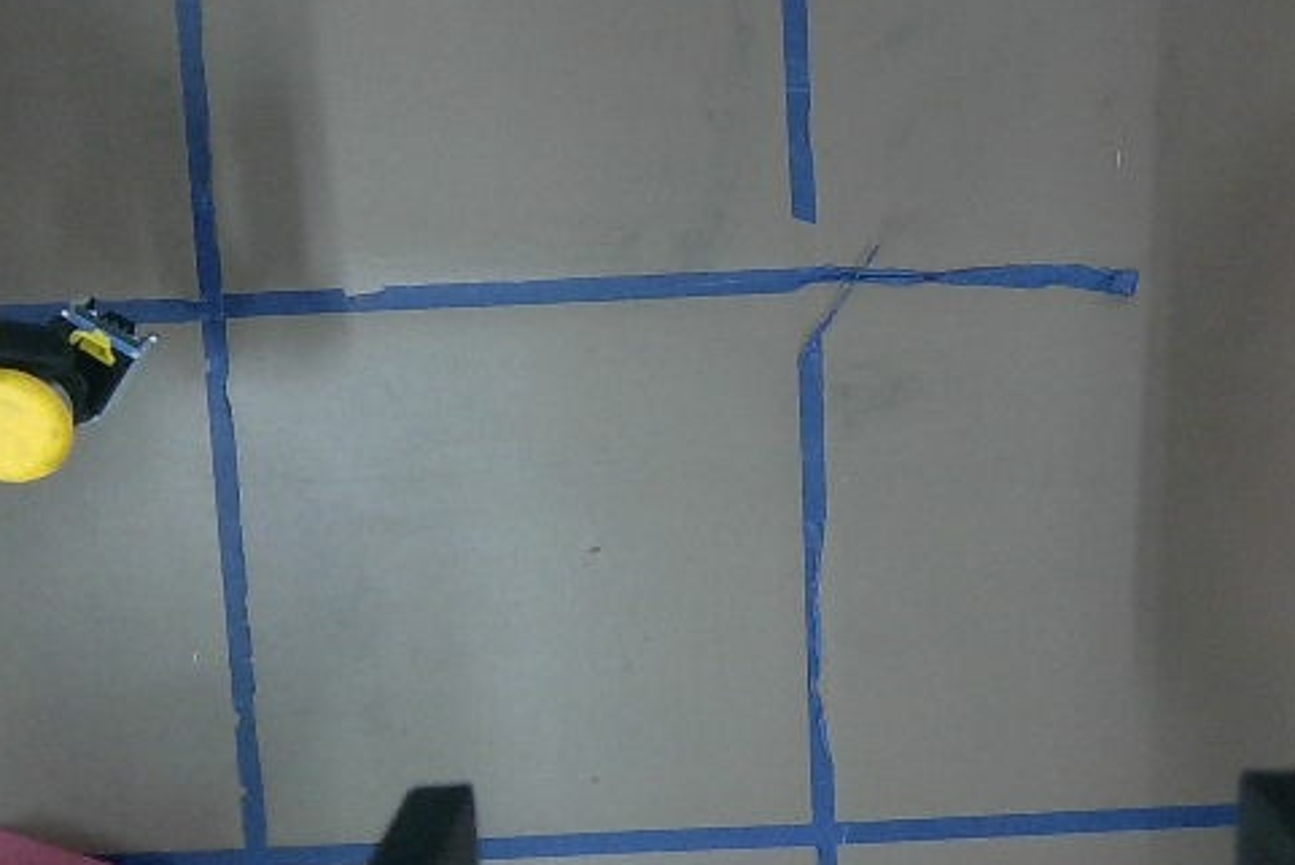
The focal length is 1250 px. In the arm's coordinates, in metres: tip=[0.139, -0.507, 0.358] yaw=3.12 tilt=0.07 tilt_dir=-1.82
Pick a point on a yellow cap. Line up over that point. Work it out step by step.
Yellow cap: pixel (6, 419)
Where the gripper would land: (781, 463)
Offset right in the image ≈ -0.248 m
Offset up in the image ≈ 0.034 m
Image right, in the arm's axes = (cos(yaw), sin(yaw)) = (cos(3.12), sin(3.12)) = (-1.000, 0.022)
Image up, in the arm's axes = (-sin(yaw), cos(yaw)) = (-0.022, -1.000)
Move = offset right · image right + offset up · image up = -0.248 · (-1.000, 0.022) + 0.034 · (-0.022, -1.000) = (0.247, -0.039) m
New position = tip + move = (0.139, -0.507) + (0.247, -0.039) = (0.386, -0.546) m
Distance to move = √(0.247² + (-0.039)²) = 0.250 m
Lined up before moving (within 0.02 m)? 0.250 ≥ 0.02, so no
